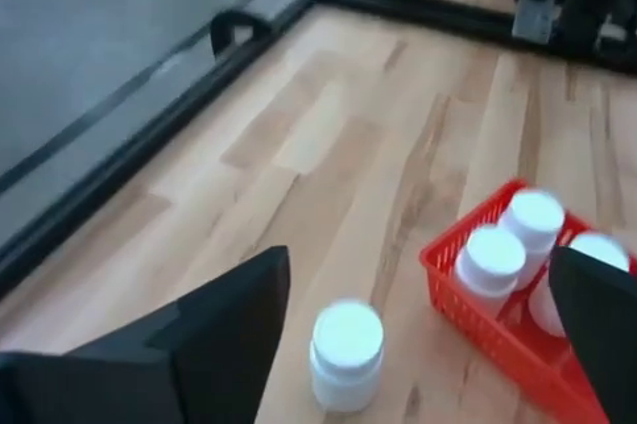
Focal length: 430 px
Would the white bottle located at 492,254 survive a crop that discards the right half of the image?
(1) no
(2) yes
1
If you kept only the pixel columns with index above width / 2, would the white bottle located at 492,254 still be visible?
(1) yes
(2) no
1
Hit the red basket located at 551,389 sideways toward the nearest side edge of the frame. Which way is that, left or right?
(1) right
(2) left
1
